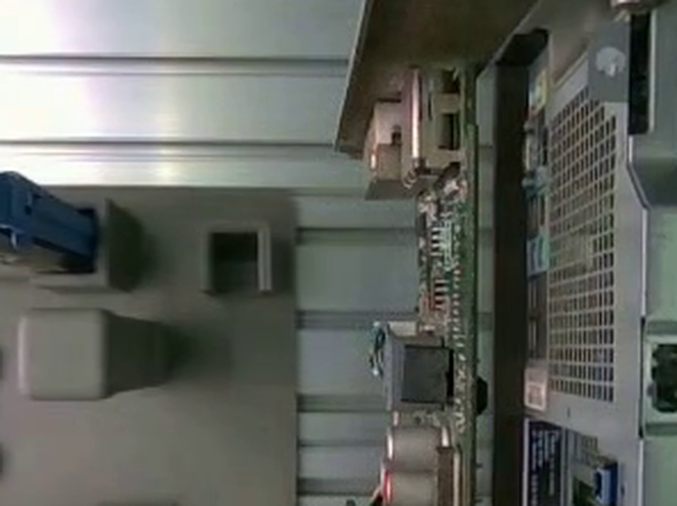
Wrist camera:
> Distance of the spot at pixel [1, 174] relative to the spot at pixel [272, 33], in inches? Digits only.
7.7
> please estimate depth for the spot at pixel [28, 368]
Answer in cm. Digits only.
28.0
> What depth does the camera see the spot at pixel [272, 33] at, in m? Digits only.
0.439
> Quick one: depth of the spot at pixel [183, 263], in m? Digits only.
0.425
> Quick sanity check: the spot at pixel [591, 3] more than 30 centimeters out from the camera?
yes
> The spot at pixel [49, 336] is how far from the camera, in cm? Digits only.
28.1
